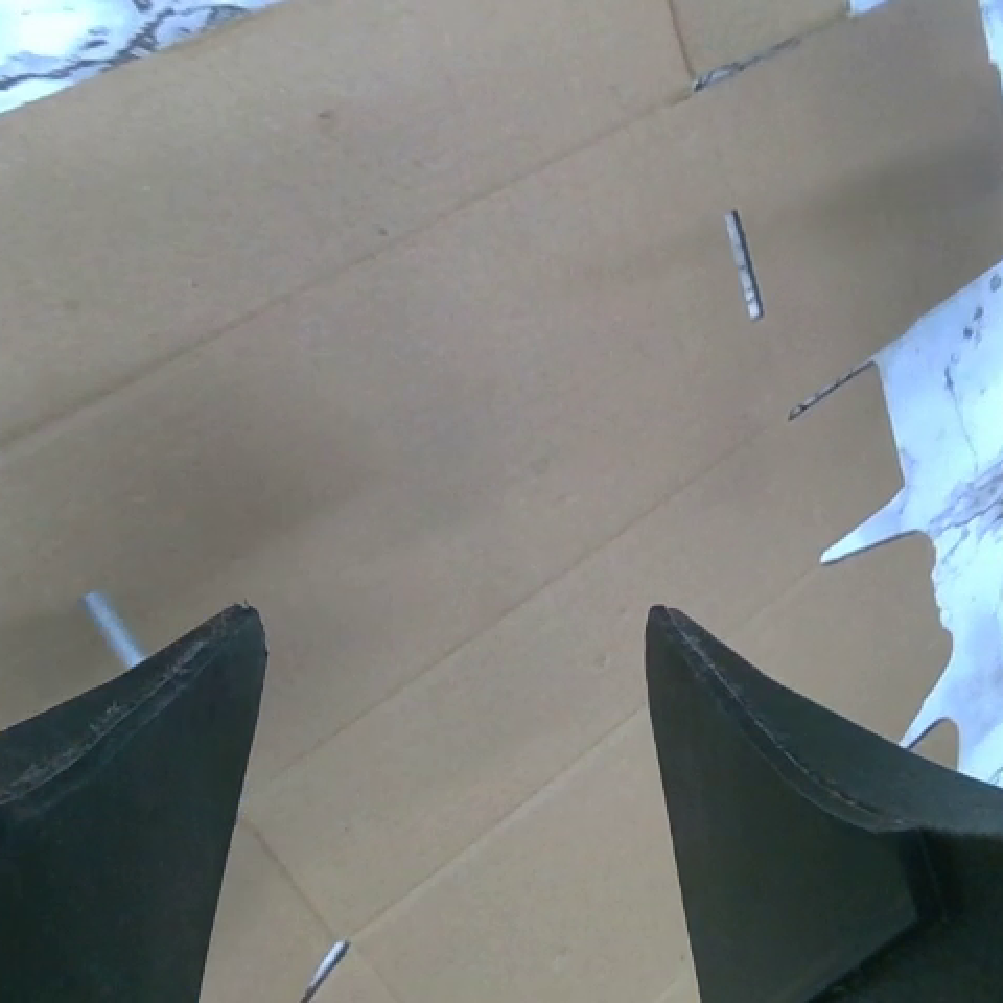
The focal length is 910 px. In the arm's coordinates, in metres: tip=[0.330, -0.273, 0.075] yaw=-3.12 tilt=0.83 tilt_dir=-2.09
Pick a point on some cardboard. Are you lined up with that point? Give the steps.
Cardboard: at (379, 391)
Spot straight below the gripper: (331, 554)
Gap right in the image ≈ 0.011 m
Gap up in the image ≈ 0.035 m
Image right, in the arm's axes = (cos(yaw), sin(yaw)) = (cos(-3.12), sin(-3.12)) = (-1.000, -0.022)
Image up, in the arm's axes = (-sin(yaw), cos(yaw)) = (0.022, -1.000)
Move = gap right * image right + gap up * image up = 0.011 * (-1.000, -0.022) + 0.035 * (0.022, -1.000) = (-0.010, -0.035) m
Goal = tip + move = (0.330, -0.273) + (-0.010, -0.035) = (0.320, -0.308) m
Distance to move = sqrt((-0.010)^2 + (-0.035)^2) = 0.036 m
Lined up (within 0.02 m)? 0.036 >= 0.02, so no
